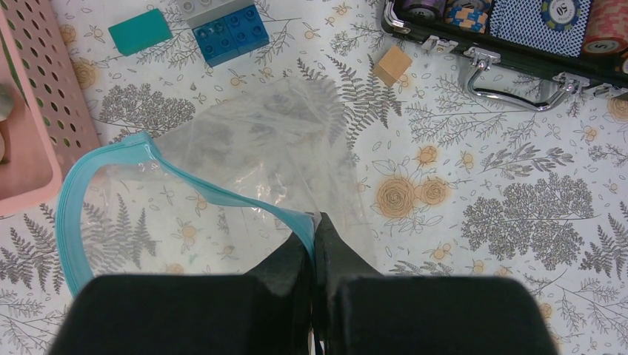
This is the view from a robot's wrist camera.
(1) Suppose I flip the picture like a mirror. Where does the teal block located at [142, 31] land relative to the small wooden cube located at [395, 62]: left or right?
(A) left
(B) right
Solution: B
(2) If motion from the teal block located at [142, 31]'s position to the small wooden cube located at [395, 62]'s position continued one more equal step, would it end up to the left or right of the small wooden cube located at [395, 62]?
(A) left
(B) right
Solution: B
